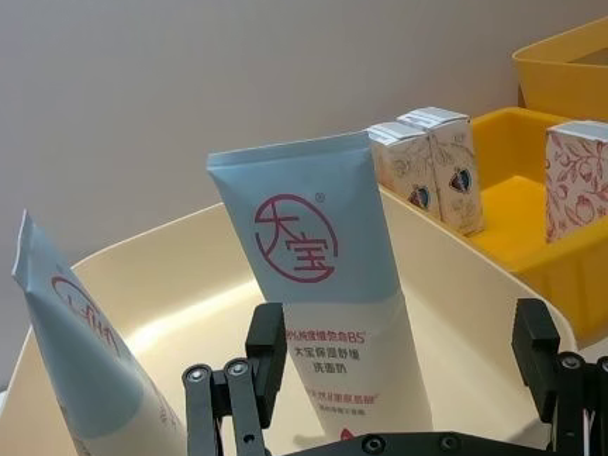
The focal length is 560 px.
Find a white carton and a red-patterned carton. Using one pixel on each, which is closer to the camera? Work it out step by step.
White carton: pixel (446, 127), depth ≈ 42.5 cm
Red-patterned carton: pixel (603, 165), depth ≈ 31.8 cm
Comparison: 31.8 < 42.5
Closer to the camera: red-patterned carton
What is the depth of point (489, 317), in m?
0.294
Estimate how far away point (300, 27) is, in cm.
45.0
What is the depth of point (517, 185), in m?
0.530
